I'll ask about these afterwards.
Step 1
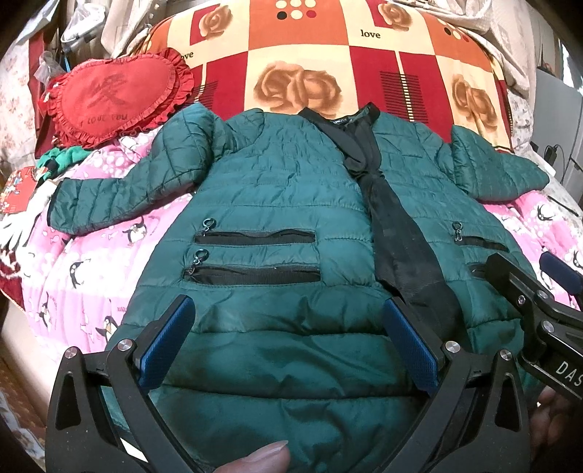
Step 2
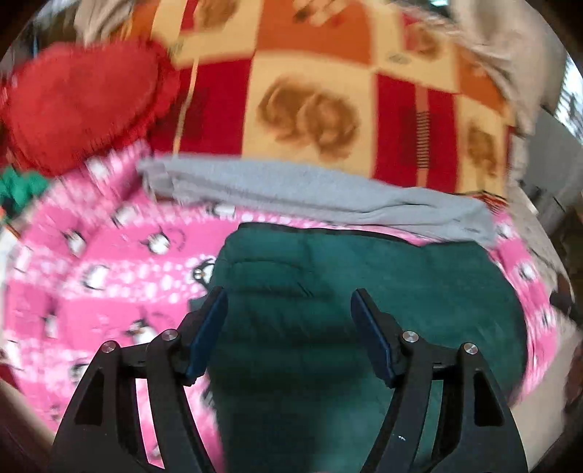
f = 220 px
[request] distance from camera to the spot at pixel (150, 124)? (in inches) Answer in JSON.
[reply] {"value_in": 13.7}
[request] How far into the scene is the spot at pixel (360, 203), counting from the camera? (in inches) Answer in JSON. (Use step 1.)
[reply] {"value_in": 9.3}
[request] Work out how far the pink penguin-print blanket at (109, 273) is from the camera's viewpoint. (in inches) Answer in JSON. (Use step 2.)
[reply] {"value_in": 9.4}
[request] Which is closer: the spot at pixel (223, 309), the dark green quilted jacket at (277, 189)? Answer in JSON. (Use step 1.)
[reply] {"value": "spot at pixel (223, 309)"}
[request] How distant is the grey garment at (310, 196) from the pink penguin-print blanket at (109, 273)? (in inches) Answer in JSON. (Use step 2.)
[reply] {"value_in": 13.5}
